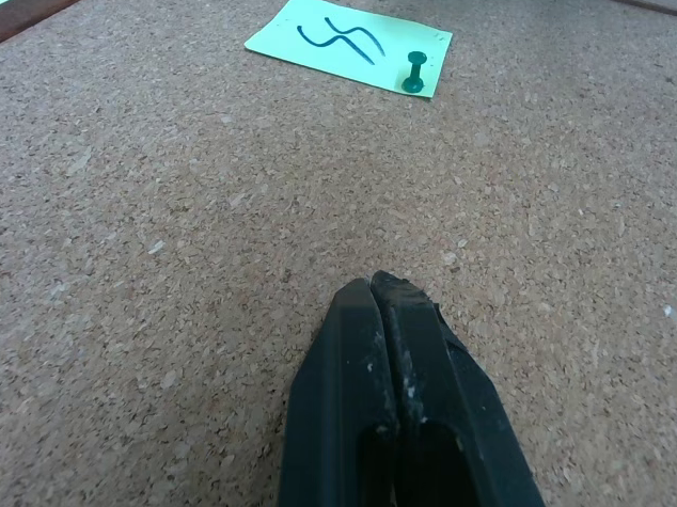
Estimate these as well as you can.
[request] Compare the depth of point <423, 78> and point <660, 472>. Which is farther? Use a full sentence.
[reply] Between point <423, 78> and point <660, 472>, the more distant from the lens is point <423, 78>.
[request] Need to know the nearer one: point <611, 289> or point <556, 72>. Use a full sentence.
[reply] From the camera's viewpoint, the closer of point <611, 289> and point <556, 72> is point <611, 289>.
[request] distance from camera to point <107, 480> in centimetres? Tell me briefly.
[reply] The scene depth at point <107, 480> is 7.9 cm.
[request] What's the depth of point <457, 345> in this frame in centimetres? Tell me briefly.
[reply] Point <457, 345> is at a depth of 7.6 cm.
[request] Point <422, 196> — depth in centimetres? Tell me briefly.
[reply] The distance from the camera to point <422, 196> is 12.7 cm.
